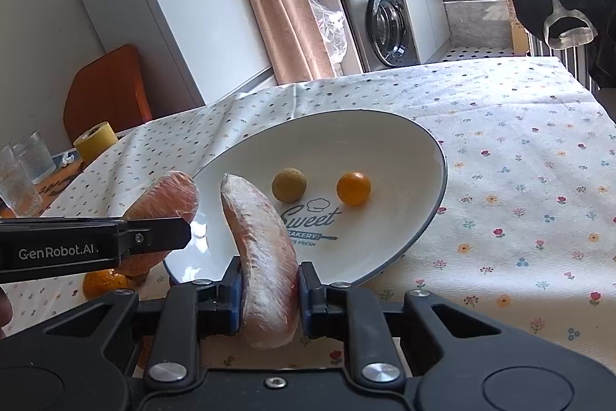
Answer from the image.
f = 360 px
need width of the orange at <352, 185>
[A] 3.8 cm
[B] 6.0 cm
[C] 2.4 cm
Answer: C
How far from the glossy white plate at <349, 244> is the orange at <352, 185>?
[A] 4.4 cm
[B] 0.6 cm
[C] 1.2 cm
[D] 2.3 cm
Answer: A
